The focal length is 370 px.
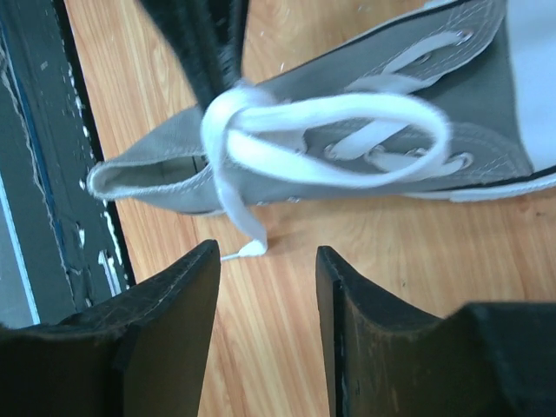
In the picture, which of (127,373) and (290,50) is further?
(290,50)

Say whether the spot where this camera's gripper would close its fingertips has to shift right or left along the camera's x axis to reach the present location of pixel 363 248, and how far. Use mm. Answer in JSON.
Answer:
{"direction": "right", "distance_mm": 53}

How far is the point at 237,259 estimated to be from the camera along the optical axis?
24.8cm

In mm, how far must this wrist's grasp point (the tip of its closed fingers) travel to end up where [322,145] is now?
49

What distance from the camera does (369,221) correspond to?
0.686 feet

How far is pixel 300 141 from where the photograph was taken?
0.480 ft

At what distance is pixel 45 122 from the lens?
31.5 centimetres

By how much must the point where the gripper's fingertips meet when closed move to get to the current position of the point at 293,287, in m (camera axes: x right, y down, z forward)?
(0.014, 0.032, 0.084)

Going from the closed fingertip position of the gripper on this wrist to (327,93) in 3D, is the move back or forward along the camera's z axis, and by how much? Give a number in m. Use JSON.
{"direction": "forward", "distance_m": 0.022}

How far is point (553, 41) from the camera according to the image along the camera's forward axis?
131 millimetres

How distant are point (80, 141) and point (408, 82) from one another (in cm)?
26.2

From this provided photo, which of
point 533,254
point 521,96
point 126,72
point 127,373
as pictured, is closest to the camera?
point 127,373

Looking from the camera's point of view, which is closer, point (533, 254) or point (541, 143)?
point (541, 143)

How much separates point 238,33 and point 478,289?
16.8 centimetres

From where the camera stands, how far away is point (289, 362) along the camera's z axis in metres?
0.24

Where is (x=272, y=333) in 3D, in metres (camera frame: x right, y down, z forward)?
(-0.004, 0.081, 0.242)

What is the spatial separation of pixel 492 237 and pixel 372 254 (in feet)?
0.20

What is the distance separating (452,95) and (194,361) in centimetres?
13.1

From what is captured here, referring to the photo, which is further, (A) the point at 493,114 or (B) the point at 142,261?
(B) the point at 142,261

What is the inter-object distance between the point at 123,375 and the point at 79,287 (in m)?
0.29

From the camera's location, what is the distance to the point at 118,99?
27.8cm

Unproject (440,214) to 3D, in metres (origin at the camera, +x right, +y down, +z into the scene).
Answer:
(0.085, 0.003, 0.193)

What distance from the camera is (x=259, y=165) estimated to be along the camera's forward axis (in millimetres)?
112

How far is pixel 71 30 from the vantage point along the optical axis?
0.29 meters

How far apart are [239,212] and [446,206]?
0.348 ft

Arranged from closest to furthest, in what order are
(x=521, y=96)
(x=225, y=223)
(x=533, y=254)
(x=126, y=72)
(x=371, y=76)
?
(x=521, y=96) < (x=371, y=76) < (x=533, y=254) < (x=225, y=223) < (x=126, y=72)

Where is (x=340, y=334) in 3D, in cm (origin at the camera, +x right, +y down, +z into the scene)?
(1.5, 2.9, 8.6)
